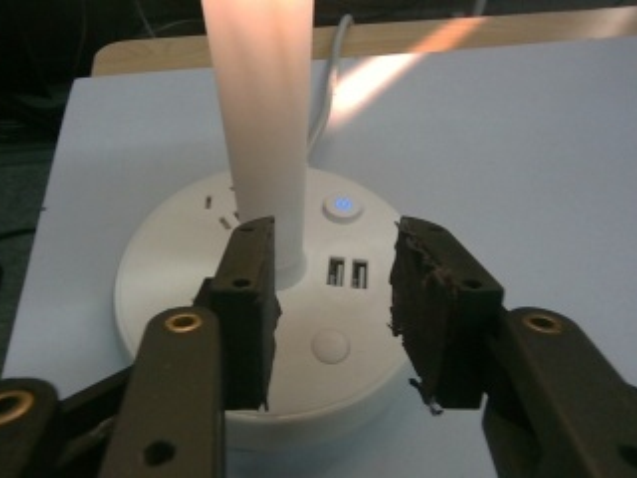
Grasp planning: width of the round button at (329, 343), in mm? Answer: 12 mm.
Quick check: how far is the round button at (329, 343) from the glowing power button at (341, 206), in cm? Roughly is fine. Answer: 6 cm.
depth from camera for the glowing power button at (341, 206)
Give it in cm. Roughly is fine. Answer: 18 cm.
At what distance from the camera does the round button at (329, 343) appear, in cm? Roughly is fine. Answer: 14 cm.
